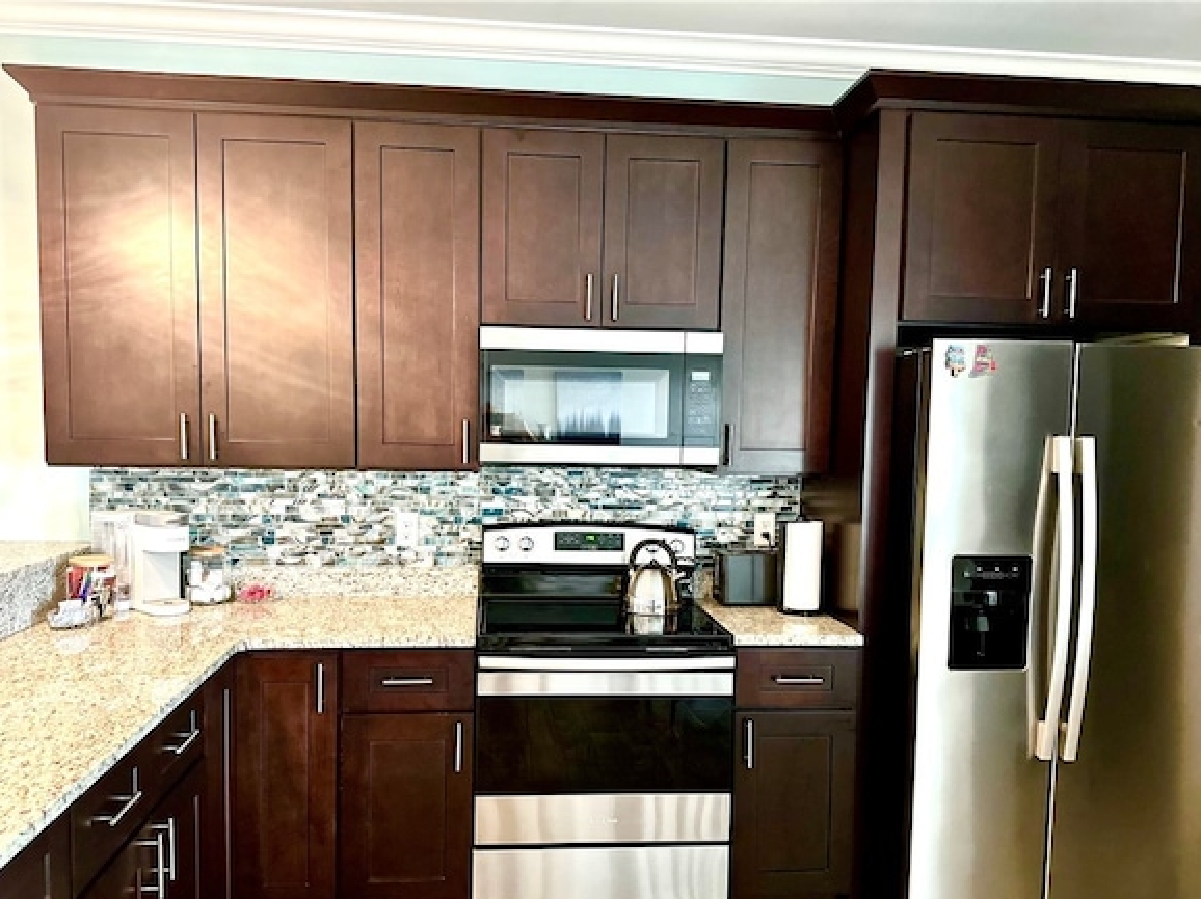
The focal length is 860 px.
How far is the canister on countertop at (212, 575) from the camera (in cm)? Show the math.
Endpoints: (209, 546), (209, 605)
Real span ≈ 18.7 cm
Span in the image = 605 - 546 = 59 px
Depth = focal length × real span / span in the image = 860 × 18.7 / 59 = 272.6 cm
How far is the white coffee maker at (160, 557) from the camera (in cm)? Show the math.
Endpoints: (161, 511), (160, 615)
Real span ≈ 31.1 cm
Span in the image = √((161 - 160)² + (615 - 511)²) = 104 px
Depth = focal length × real span / span in the image = 860 × 31.1 / 104 = 257.2 cm
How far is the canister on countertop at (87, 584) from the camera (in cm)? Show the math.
Endpoints: (98, 552), (98, 618)
Real span ≈ 19.1 cm
Span in the image = 618 - 552 = 66 px
Depth = focal length × real span / span in the image = 860 × 19.1 / 66 = 248.9 cm
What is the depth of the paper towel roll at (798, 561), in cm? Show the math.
Endpoints: (802, 519), (800, 614)
Real span ≈ 30.2 cm
Span in the image = √((802 - 800)² + (614 - 519)²) = 95 px
Depth = focal length × real span / span in the image = 860 × 30.2 / 95 = 273.4 cm
